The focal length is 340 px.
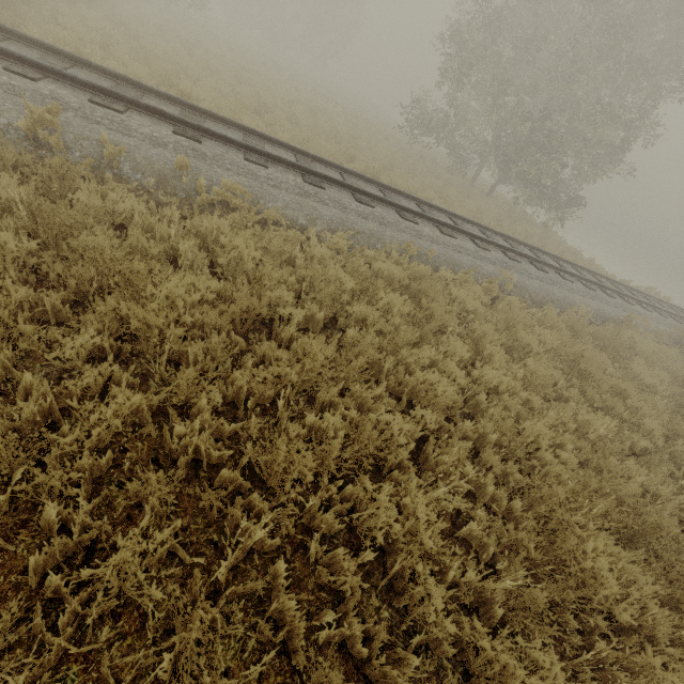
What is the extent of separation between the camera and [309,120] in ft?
52.4

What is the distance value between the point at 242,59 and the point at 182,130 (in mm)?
18861

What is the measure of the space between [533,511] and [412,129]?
22064 millimetres

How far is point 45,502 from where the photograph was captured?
230 centimetres

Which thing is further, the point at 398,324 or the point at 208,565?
the point at 398,324

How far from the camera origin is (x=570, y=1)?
16.4 m

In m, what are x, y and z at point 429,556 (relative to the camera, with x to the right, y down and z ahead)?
(0.83, 2.04, 3.25)

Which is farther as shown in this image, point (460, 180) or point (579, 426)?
point (460, 180)

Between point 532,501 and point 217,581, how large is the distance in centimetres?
352

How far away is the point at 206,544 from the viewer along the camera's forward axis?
8.64ft

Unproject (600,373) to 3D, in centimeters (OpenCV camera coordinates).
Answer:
(541, 66, 717)

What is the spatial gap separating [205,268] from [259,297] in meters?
0.80

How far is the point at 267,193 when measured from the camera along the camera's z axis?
6926 mm

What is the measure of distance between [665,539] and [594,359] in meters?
4.57

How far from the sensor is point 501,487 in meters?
4.10

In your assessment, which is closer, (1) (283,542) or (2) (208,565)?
(2) (208,565)

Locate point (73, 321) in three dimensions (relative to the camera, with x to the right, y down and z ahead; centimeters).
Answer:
(-253, -20, 322)

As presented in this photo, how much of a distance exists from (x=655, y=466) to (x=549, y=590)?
4.00 m

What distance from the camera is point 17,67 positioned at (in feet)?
19.2

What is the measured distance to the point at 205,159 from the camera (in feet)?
22.2

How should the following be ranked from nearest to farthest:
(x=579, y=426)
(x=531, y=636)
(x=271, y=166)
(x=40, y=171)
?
(x=531, y=636), (x=40, y=171), (x=579, y=426), (x=271, y=166)

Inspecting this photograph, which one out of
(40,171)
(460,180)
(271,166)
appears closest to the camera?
(40,171)

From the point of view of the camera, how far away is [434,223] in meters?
9.90
